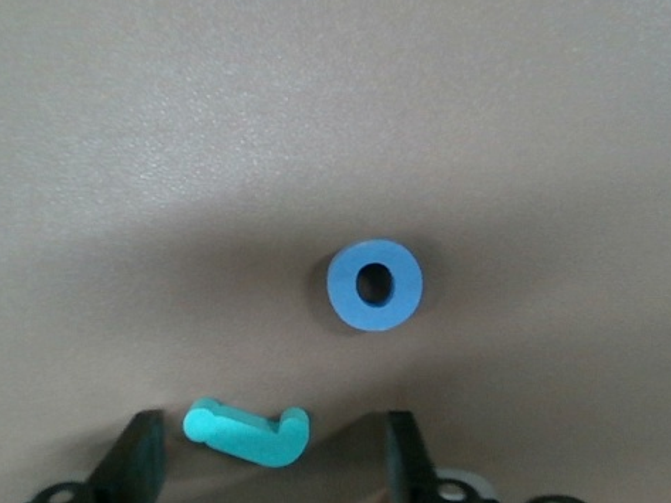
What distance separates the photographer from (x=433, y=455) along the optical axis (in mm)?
160

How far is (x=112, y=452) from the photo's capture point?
13.3 cm

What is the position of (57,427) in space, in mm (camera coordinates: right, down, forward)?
(-76, 48, 149)

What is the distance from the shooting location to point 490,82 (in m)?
0.151

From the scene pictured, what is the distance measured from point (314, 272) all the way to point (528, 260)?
0.060 metres

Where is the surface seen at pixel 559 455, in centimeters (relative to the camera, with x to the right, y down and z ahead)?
(6.5, 5.9, 16.3)

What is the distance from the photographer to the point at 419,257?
154 mm

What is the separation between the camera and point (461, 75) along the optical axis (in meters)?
0.150

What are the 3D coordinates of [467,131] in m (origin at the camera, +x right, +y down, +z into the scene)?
(0.036, -0.033, 0.151)

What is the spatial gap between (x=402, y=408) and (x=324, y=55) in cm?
10.0

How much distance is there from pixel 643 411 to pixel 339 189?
110mm

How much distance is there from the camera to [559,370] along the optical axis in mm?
161

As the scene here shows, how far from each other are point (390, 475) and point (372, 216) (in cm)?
6.9

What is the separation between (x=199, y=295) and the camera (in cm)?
14.9

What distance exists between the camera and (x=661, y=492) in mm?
168

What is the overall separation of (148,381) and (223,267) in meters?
0.038

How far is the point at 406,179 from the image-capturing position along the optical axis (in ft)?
0.496

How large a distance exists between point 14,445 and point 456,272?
0.131 m
